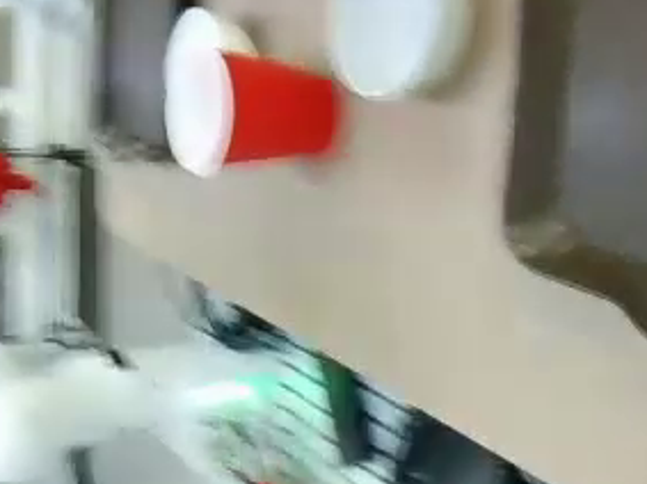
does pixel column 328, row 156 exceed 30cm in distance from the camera yes
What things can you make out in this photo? There is a red cup with a white inside, some white rounded containers, and dark tray-like objects on a beige tabletop.
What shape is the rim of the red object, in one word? Round
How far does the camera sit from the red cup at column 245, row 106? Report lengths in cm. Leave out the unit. 57.3
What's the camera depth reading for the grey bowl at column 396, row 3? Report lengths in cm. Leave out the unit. 53.3
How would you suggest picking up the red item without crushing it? Grip it gently around its sides, because squeezing hard could dent it if it's thin.
